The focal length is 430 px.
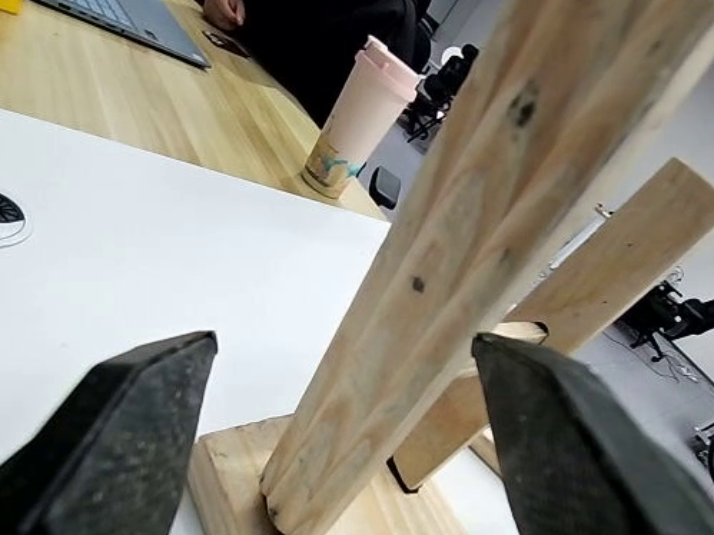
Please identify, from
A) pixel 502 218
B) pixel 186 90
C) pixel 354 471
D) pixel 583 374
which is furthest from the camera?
pixel 186 90

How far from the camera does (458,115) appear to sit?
0.363 ft

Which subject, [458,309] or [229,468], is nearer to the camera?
[458,309]

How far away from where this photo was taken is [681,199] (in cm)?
20.4

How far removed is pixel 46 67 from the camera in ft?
1.396

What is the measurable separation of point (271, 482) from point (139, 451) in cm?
13.5

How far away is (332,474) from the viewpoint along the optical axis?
0.151m

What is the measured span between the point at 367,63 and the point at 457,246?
48.1 cm

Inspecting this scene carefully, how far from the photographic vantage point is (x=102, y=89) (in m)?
0.460

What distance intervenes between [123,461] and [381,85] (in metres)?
0.540

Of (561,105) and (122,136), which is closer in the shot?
(561,105)

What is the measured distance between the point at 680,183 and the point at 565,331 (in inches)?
3.20

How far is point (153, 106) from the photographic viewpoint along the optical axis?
1.644 ft

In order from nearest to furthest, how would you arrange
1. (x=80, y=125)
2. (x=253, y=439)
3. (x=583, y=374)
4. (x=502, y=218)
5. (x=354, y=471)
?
(x=583, y=374)
(x=502, y=218)
(x=354, y=471)
(x=253, y=439)
(x=80, y=125)

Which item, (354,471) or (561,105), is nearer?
(561,105)

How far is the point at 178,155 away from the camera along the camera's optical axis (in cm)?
45.3

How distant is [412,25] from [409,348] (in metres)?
0.960

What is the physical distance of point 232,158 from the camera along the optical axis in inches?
20.70

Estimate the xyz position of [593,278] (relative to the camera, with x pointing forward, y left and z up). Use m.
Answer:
(0.217, -0.114, -0.006)

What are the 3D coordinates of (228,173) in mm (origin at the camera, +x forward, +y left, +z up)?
(489, 145, 105)

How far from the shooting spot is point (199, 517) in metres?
0.192

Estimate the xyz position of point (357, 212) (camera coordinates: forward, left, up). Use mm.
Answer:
(640, 1, 79)
